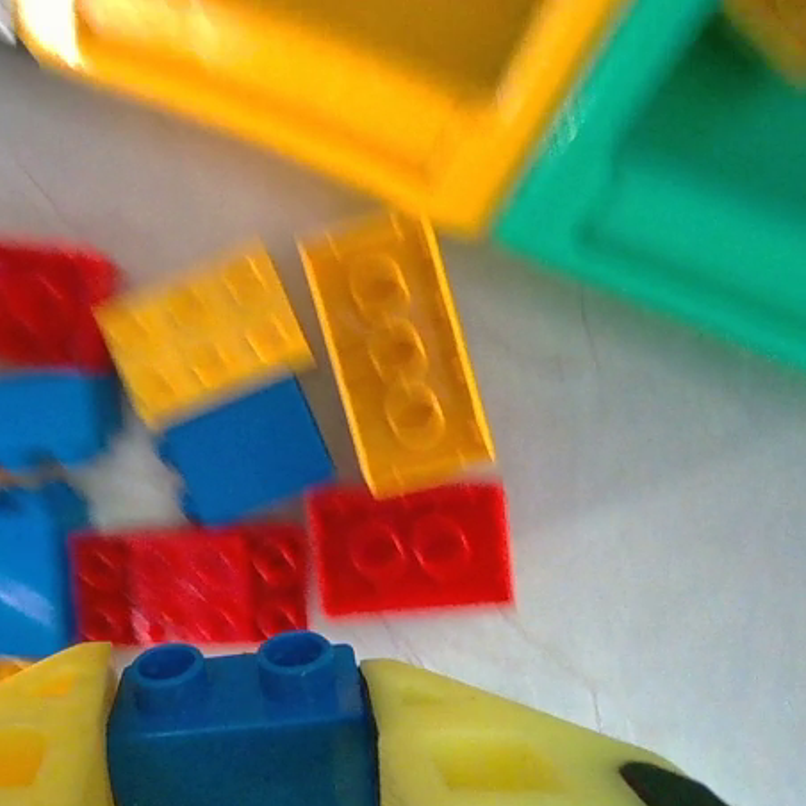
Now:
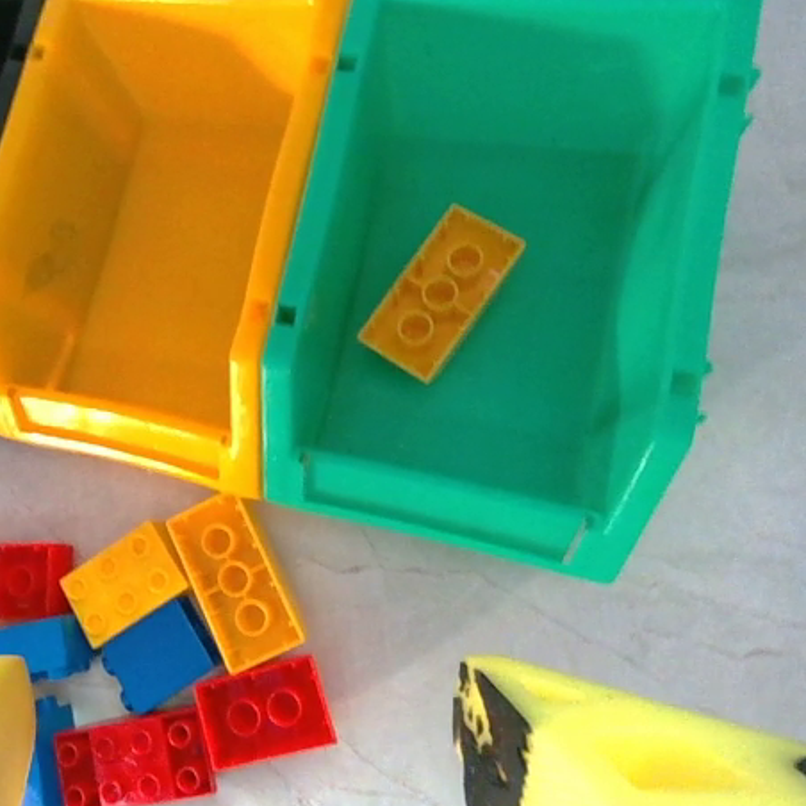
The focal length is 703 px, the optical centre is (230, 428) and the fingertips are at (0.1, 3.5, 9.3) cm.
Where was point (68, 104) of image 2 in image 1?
out of view
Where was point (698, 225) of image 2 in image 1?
out of view
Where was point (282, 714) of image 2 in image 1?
[436, 556]
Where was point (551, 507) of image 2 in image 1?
out of view
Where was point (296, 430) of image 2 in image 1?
[628, 123]
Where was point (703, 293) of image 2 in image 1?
out of view
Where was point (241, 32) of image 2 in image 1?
out of view
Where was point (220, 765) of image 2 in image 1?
[331, 613]
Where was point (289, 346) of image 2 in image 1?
out of view
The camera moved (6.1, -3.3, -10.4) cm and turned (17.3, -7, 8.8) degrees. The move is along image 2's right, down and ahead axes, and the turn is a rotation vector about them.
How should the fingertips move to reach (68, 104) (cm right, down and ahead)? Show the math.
Same point in image 1: out of view, so can't triangulate
Depth by eye ≈ 28.1 cm
Right of the camera ≈ -6.5 cm
Down from the camera ≈ -13.1 cm
From the fingertips = (right, down, depth) - fingertips = (-6.5, -13.1, 28.1) - (0.1, 3.5, 9.3) = (-6.6, -16.6, 18.8) cm
If I closed now, would that point be between the fingertips? no
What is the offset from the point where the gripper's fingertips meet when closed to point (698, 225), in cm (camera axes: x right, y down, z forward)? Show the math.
Same point in image 1: out of view, so can't triangulate
Depth by eye ≈ 19.4 cm
Right of the camera ≈ 13.1 cm
Down from the camera ≈ -5.7 cm
From the fingertips = (right, down, depth) - fingertips = (13.1, -5.7, 19.4) - (0.1, 3.5, 9.3) = (13.0, -9.2, 10.1) cm
If I closed now, would that point be between the fingertips? no
